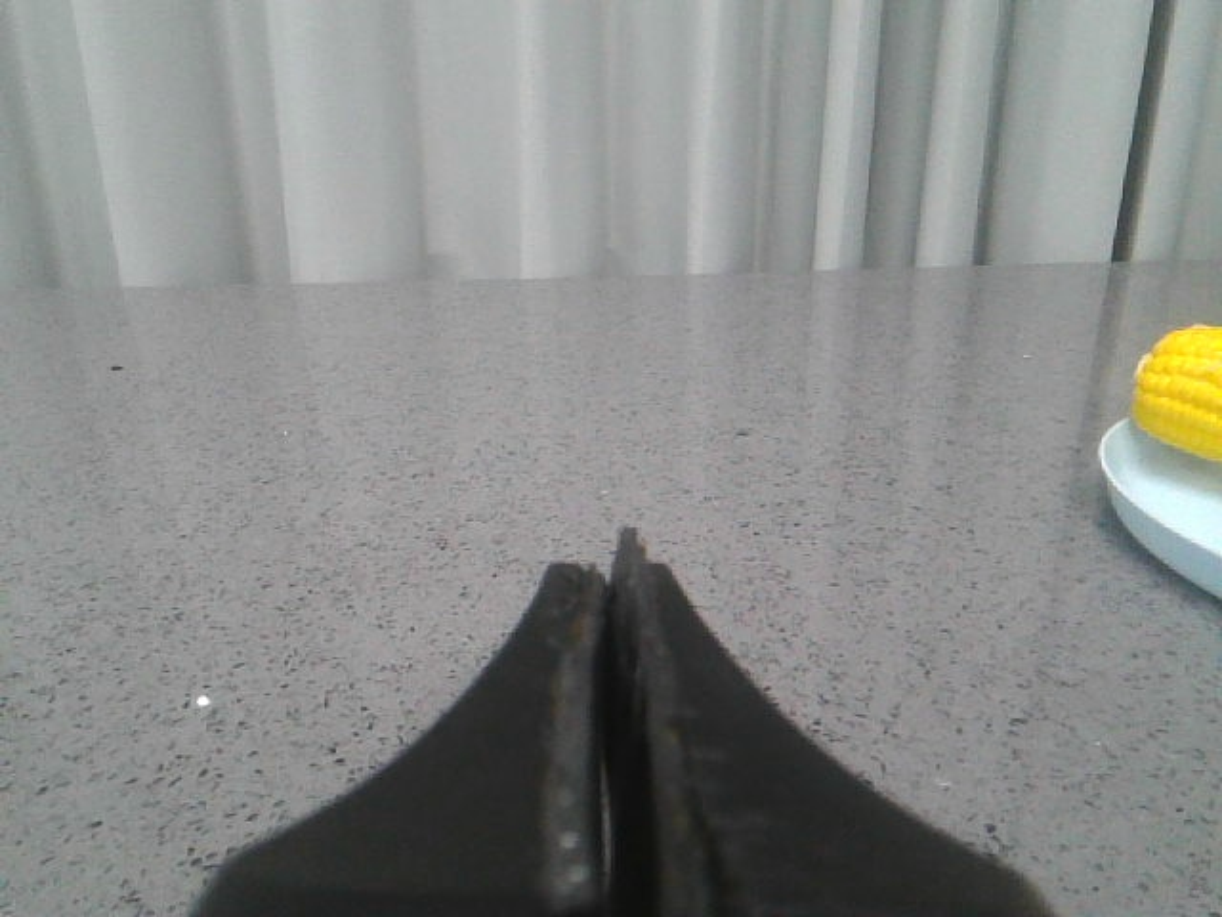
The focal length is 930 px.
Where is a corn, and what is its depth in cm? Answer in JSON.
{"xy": [1177, 381], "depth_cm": 35.4}
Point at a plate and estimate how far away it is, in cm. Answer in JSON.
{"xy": [1165, 488], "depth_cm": 36.2}
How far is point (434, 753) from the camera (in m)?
0.071
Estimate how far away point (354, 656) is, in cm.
27.3
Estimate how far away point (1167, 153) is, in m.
0.739
